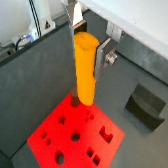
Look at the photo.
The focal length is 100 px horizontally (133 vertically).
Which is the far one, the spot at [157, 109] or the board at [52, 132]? That would be the spot at [157, 109].
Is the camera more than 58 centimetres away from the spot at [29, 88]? No
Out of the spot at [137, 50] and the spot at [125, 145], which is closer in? Should be the spot at [125, 145].
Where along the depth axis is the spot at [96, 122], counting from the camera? It's 36.0 centimetres away.
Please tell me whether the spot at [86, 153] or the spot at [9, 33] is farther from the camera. The spot at [9, 33] is the more distant one.
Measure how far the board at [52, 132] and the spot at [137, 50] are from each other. Straight line: 53.2 centimetres.
